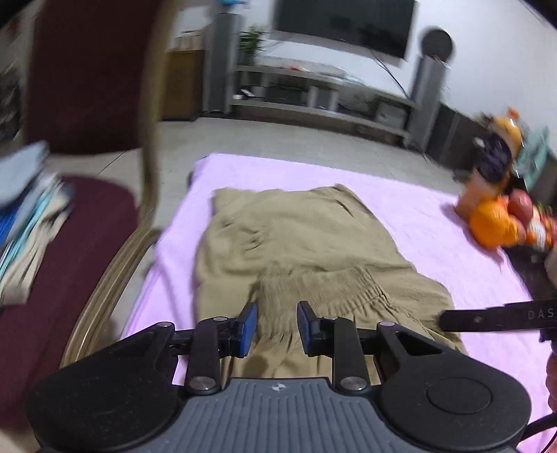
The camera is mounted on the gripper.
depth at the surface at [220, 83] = 177.6 centimetres.
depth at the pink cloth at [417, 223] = 43.0 centimetres.
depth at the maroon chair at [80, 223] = 24.9 centimetres.
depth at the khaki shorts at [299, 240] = 31.8 centimetres.
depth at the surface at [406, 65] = 171.8 centimetres.
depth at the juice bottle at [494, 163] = 37.5 centimetres.
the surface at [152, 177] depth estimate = 34.0 centimetres.
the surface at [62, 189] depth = 25.7 centimetres.
